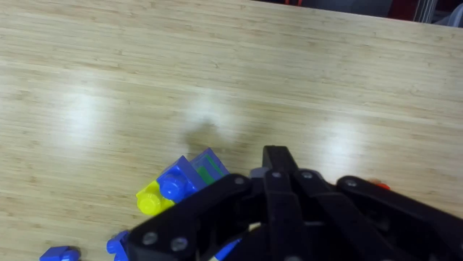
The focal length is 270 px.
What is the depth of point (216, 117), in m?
0.456
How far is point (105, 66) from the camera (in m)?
0.442
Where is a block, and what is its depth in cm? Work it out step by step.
Location: (153, 203)
Edges: (140, 210), (161, 194)
Apparent size = sqrt((161 - 140)**2 + (210 - 194)**2) = 26 px
Actual size ~ 2.8 cm
Distance = focal length * actual size / apparent size = 270 * 2.8 / 26 = 29.1 cm
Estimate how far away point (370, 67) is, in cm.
43.3
